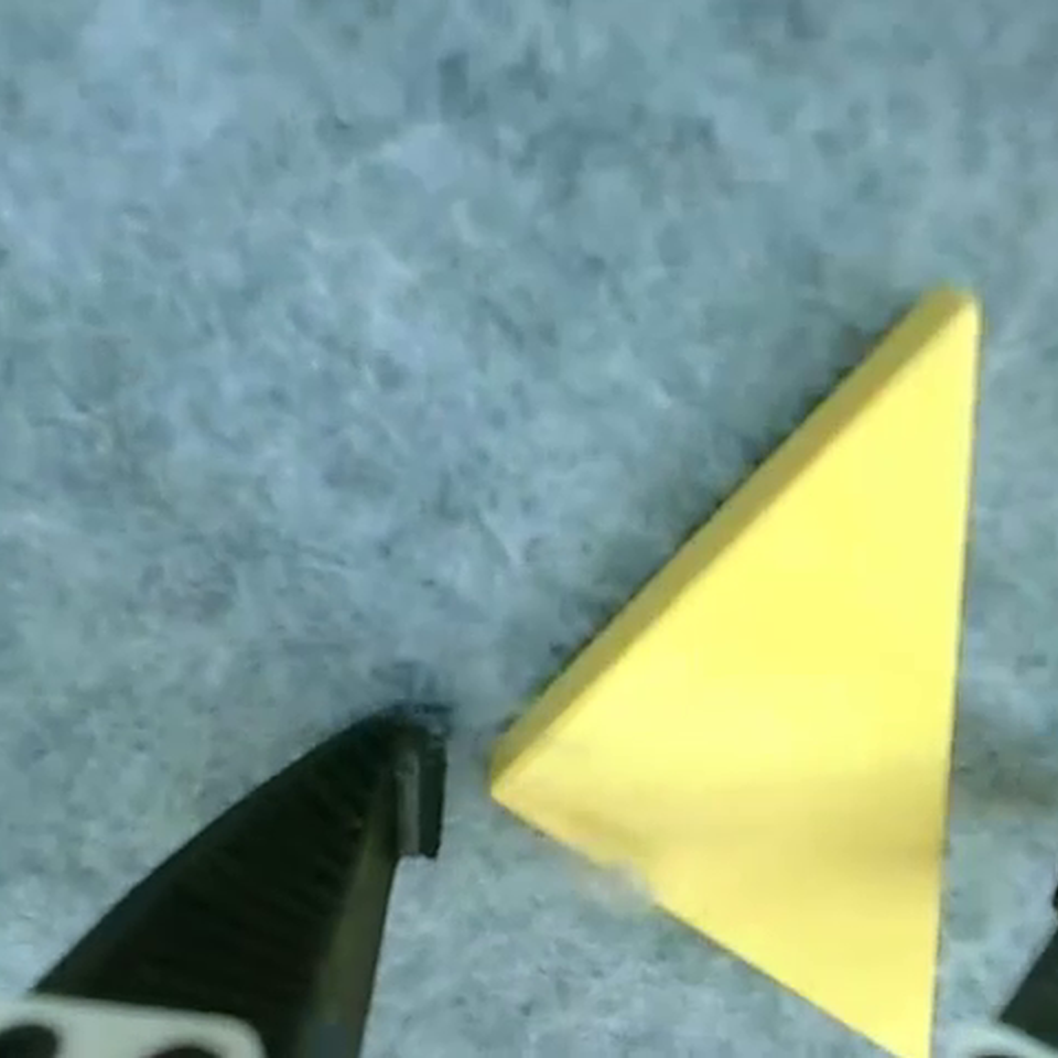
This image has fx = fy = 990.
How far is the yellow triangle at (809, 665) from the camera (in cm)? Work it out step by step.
True size ≈ 3.7 cm
Endpoints: (582, 650), (956, 676)
Apparent size = √((956 - 582)² + (676 - 650)²) = 375 px
Distance from the camera = focal length × true size / apparent size = 990 × 3.7 / 375 = 9.8 cm
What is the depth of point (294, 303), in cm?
9.3
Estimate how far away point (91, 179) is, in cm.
8.9
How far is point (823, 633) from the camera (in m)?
0.096
